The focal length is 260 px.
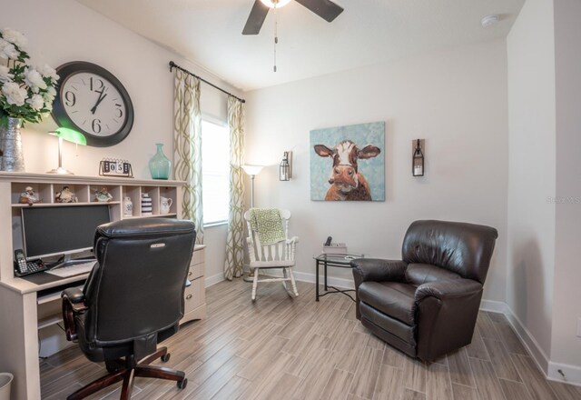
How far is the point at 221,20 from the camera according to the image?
238 cm

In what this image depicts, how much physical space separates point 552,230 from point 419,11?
202 centimetres

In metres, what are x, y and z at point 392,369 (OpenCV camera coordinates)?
(0.73, 1.21, 1.86)

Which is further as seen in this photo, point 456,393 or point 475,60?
point 475,60

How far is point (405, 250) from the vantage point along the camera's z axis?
2.65m

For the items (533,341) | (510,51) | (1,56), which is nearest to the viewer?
(1,56)

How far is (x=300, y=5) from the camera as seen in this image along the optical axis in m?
2.18

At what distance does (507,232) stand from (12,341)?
4.05 meters

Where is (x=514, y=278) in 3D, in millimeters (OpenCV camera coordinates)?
(2139, 751, 2484)

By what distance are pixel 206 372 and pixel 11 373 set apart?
1.10m

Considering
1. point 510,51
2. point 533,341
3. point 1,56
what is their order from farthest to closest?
point 510,51 → point 533,341 → point 1,56

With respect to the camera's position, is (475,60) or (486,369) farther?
(475,60)

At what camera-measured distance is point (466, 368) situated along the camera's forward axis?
185cm

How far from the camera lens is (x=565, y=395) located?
1.60 meters

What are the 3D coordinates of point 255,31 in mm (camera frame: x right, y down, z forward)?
(-288, -1386, 2139)

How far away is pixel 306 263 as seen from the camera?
3.71 metres

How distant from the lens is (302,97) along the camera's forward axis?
3.68 meters

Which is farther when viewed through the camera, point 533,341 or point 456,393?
point 533,341

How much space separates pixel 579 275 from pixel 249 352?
2351 mm

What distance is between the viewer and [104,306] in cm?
129

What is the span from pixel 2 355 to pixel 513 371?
131 inches

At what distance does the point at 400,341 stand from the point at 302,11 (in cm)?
281

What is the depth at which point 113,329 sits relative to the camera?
1335 mm
